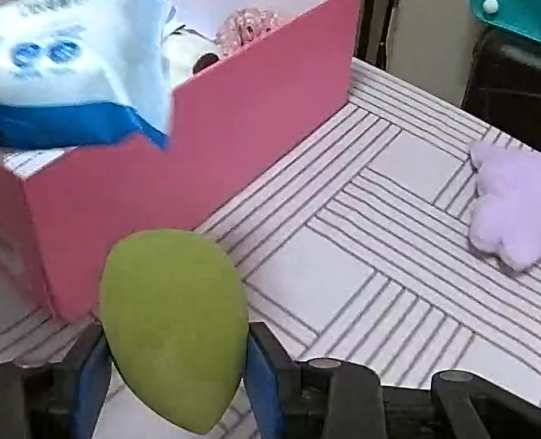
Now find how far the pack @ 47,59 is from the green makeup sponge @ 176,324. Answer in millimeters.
73
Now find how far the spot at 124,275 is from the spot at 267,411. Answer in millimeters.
52
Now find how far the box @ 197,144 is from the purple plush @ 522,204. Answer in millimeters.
202
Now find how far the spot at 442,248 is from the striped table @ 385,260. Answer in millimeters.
40
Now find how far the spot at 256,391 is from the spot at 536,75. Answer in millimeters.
844
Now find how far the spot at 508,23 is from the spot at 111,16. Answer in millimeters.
836
